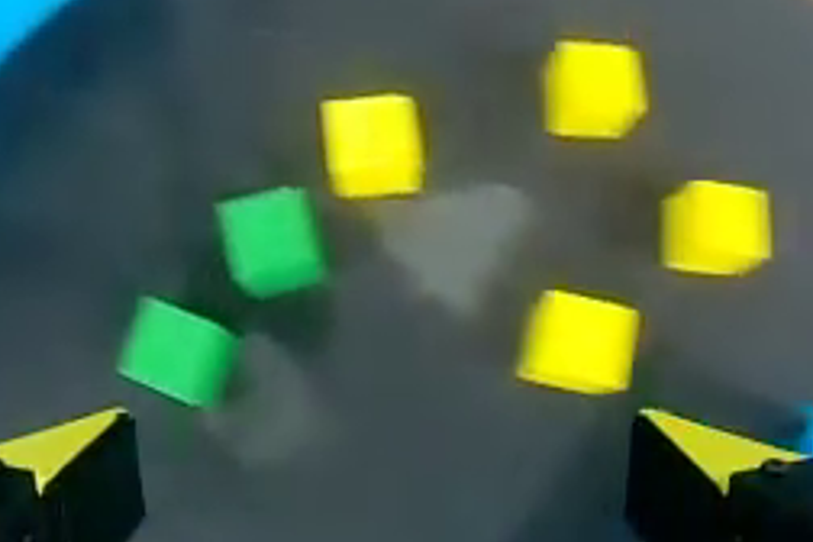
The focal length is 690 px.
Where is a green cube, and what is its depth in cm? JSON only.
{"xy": [269, 230], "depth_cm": 23.9}
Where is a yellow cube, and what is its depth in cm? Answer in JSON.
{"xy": [575, 343], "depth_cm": 22.8}
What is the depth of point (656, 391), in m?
0.251
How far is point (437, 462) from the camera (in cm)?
23.8
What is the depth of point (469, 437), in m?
0.242
